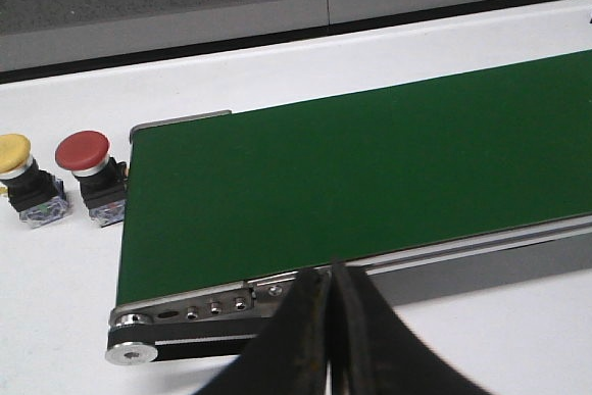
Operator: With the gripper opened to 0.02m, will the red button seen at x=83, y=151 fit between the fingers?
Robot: No.
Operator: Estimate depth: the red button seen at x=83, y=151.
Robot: 37.1cm.
